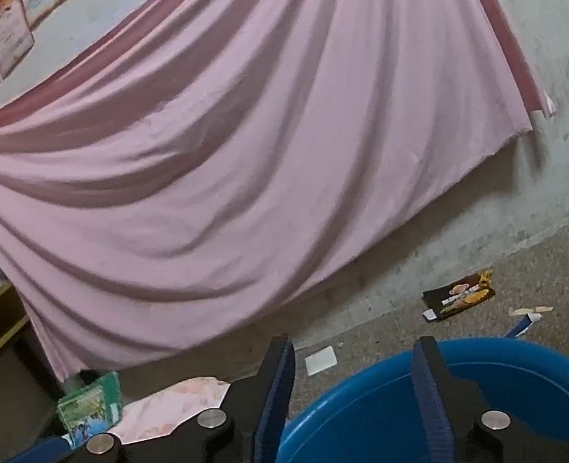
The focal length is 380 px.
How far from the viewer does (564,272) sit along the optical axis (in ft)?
2.834

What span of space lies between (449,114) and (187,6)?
0.767 metres

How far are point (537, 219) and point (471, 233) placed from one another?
243mm

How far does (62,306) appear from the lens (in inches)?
43.51

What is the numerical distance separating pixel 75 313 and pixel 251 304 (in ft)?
1.976

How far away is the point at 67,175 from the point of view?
1039mm

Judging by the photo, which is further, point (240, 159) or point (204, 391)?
point (240, 159)

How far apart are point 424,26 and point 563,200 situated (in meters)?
0.723

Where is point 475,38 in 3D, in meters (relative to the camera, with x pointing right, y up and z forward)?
(0.479, 0.522, 0.821)

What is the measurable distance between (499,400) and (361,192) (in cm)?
78.0

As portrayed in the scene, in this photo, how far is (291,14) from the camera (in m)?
0.887

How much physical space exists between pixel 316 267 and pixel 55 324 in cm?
92.1

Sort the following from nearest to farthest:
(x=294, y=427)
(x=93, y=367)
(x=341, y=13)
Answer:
(x=294, y=427), (x=341, y=13), (x=93, y=367)

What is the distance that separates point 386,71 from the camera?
892 mm

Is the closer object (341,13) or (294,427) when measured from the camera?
(294,427)

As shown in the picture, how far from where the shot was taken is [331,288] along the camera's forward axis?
1158 millimetres

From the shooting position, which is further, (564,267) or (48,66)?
(48,66)

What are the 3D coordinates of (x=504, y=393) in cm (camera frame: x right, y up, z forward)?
(16.3, -12.4, 23.5)

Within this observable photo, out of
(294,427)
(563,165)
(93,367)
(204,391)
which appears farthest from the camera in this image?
(93,367)

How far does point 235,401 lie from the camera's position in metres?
0.087

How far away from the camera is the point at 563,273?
862 mm

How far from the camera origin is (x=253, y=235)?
1.042 m

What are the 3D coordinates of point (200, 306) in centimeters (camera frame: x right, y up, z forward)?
(-25.0, -21.7, 108.9)
